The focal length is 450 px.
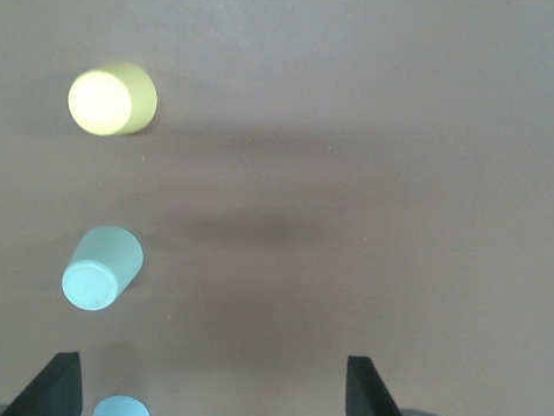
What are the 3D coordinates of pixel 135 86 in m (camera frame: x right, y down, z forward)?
(-0.135, -0.116, 0.423)

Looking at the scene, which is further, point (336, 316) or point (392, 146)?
point (336, 316)

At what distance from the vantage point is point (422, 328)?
578mm

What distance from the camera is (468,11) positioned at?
47.7 cm

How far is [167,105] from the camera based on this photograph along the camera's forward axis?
479mm

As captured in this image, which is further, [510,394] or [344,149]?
[510,394]

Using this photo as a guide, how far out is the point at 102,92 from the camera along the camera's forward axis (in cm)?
39.3

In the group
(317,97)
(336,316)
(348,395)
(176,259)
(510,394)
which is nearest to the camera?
(348,395)

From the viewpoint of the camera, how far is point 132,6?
448mm

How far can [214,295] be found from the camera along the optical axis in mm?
544

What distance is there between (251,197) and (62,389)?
0.389 metres

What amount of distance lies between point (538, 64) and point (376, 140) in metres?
0.189

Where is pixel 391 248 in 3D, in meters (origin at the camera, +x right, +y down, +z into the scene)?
(0.134, 0.048, 0.544)

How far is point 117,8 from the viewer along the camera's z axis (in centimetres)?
44.8

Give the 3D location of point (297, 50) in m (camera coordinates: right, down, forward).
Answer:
(0.022, -0.166, 0.474)

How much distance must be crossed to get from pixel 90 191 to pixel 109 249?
0.078m

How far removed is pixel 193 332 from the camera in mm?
556

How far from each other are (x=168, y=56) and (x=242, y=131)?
0.110 meters

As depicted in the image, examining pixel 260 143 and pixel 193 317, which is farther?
pixel 193 317

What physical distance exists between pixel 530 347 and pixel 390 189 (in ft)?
0.947

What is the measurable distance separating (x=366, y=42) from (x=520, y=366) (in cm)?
45.7

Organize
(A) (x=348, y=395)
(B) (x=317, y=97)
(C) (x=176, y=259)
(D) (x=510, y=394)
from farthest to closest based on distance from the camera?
(D) (x=510, y=394) → (C) (x=176, y=259) → (B) (x=317, y=97) → (A) (x=348, y=395)

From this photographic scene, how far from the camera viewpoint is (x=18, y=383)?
558mm
